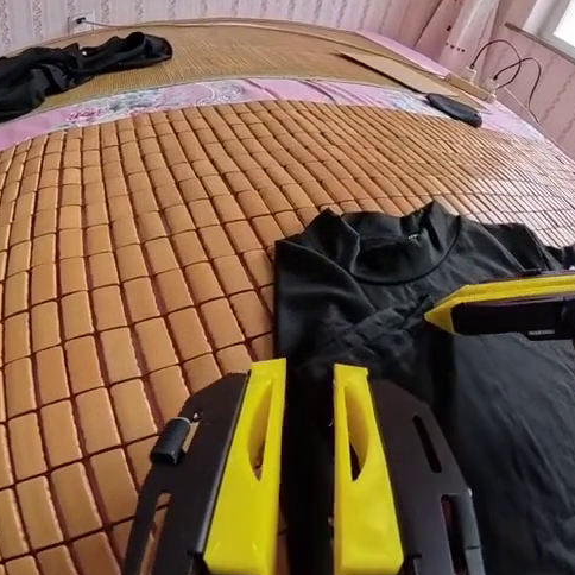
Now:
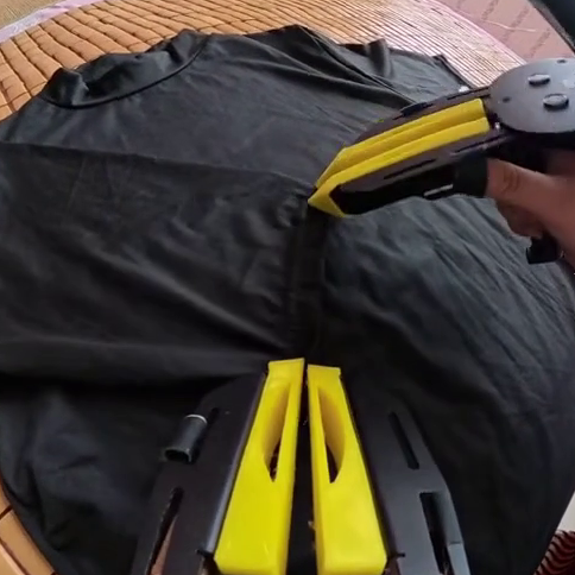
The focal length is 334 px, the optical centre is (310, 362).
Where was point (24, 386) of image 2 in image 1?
out of view
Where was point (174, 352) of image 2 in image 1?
out of view
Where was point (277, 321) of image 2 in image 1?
out of view
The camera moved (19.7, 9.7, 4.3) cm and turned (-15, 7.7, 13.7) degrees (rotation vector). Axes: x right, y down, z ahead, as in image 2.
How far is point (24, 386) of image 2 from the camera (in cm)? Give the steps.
In image 1: out of view, so can't triangulate
Depth ~ 14.9 cm
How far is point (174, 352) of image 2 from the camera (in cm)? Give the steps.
In image 1: out of view, so can't triangulate
Depth ~ 18.0 cm
